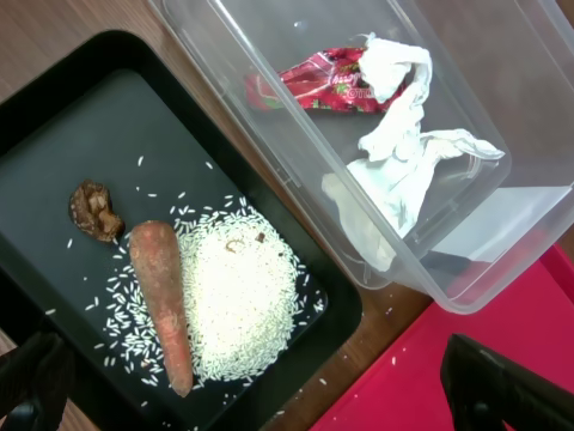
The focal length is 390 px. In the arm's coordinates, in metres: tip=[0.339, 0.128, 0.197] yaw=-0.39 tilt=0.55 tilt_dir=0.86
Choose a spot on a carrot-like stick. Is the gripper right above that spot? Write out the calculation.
Carrot-like stick: pixel (164, 298)
Spot straight below the gripper: (202, 277)
Error right in the picture ≈ -0.026 m
Error up in the picture ≈ -0.012 m
Picture right, in the arm's axes = (cos(yaw), sin(yaw)) = (cos(-0.39), sin(-0.39)) = (0.925, -0.380)
Picture up, in the arm's axes = (-sin(yaw), cos(yaw)) = (0.380, 0.925)
Move = error right × picture right + error up × picture up = -0.026 × (0.925, -0.380) + (-0.012) × (0.380, 0.925) = (-0.029, -0.001) m
New position = tip + move = (0.339, 0.128) + (-0.029, -0.001) = (0.310, 0.127) m
Distance to move = √((-0.029)² + (-0.001)²) = 0.029 m
Lined up (within 0.02 m)? 0.029 ≥ 0.02, so no
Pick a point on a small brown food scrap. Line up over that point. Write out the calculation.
Small brown food scrap: pixel (95, 210)
Spot straight below the gripper: (202, 277)
Error right in the picture ≈ -0.075 m
Error up in the picture ≈ 0.047 m
Picture right, in the arm's axes = (cos(yaw), sin(yaw)) = (cos(-0.39), sin(-0.39)) = (0.925, -0.380)
Picture up, in the arm's axes = (-sin(yaw), cos(yaw)) = (0.380, 0.925)
Move = error right × picture right + error up × picture up = -0.075 × (0.925, -0.380) + 0.047 × (0.380, 0.925) = (-0.052, 0.072) m
New position = tip + move = (0.339, 0.128) + (-0.052, 0.072) = (0.287, 0.200) m
Distance to move = √((-0.052)² + 0.072²) = 0.089 m
Lined up before the move (within 0.02 m)? 0.089 ≥ 0.02, so no
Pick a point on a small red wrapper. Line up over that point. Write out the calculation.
Small red wrapper: pixel (310, 87)
Spot straight below the gripper: (202, 277)
Error right in the picture ≈ 0.080 m
Error up in the picture ≈ 0.149 m
Picture right, in the arm's axes = (cos(yaw), sin(yaw)) = (cos(-0.39), sin(-0.39)) = (0.925, -0.380)
Picture up, in the arm's axes = (-sin(yaw), cos(yaw)) = (0.380, 0.925)
Move = error right × picture right + error up × picture up = 0.080 × (0.925, -0.380) + 0.149 × (0.380, 0.925) = (0.131, 0.107) m
New position = tip + move = (0.339, 0.128) + (0.131, 0.107) = (0.470, 0.235) m
Distance to move = √(0.131² + 0.107²) = 0.169 m
Lined up before the move (within 0.02 m)? 0.169 ≥ 0.02, so no
